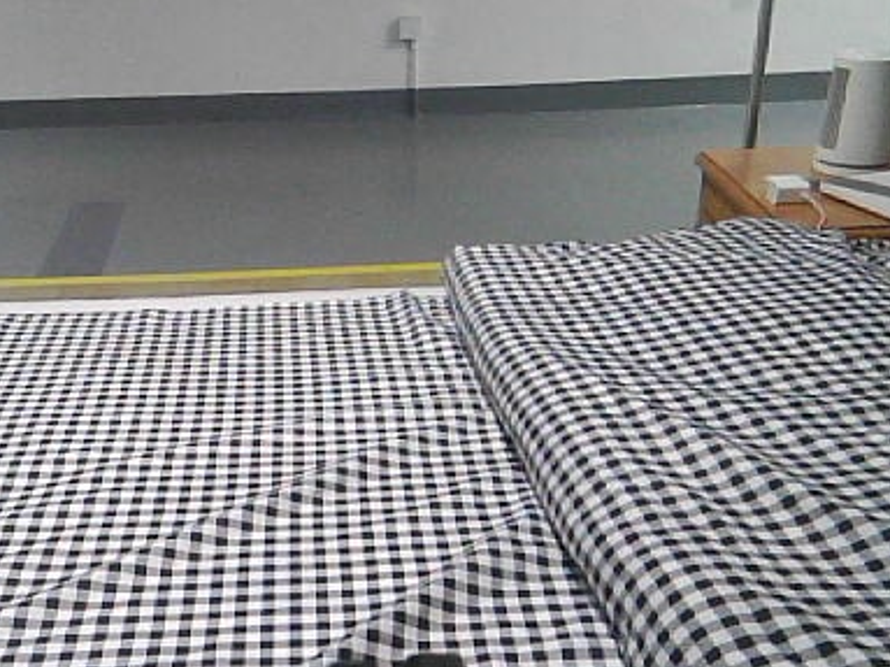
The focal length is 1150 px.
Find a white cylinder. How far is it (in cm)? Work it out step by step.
Location: (865, 103)
Endpoints: (855, 165), (868, 54)
Size in the image = sqrt((868 - 855)**2 + (165 - 54)**2) = 112 px
Physical size ~ 17.6 cm
Distance from the camera = focal length * physical size / size in the image = 1150 * 17.6 / 112 = 180.7 cm
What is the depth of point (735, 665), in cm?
69.6
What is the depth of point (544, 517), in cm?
98.6
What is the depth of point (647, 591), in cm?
79.2
